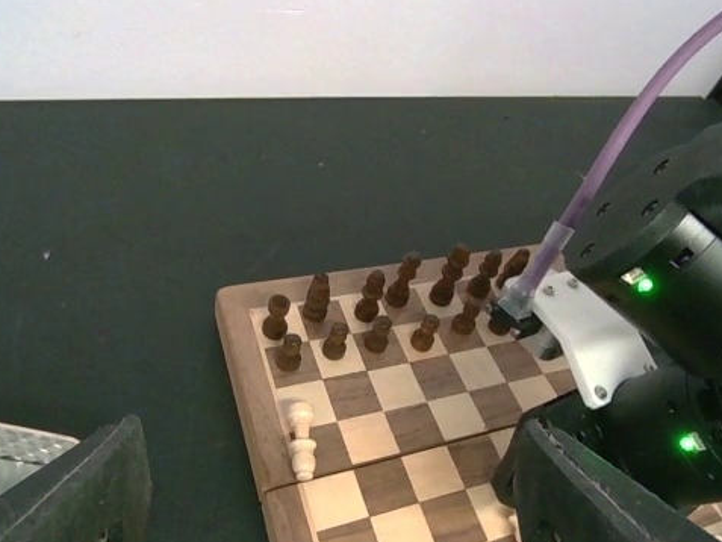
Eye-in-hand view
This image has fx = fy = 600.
Which one is farther, camera-wise: the surface at (476, 523) or the surface at (421, 329)? surface at (421, 329)
Need to know the nearer one: the surface at (347, 370) or the surface at (252, 530). surface at (252, 530)
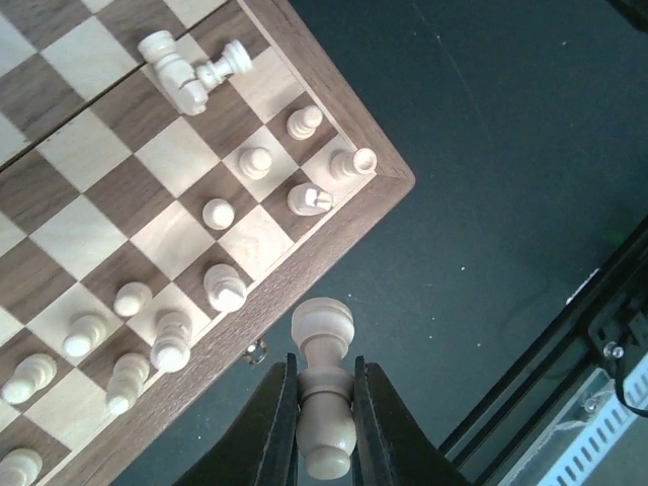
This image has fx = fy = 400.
Which one is farther, camera-wise: the surface at (26, 331) or the surface at (497, 157)? surface at (497, 157)
Need to know the nearer one: the surface at (120, 264) or the surface at (572, 228). surface at (120, 264)
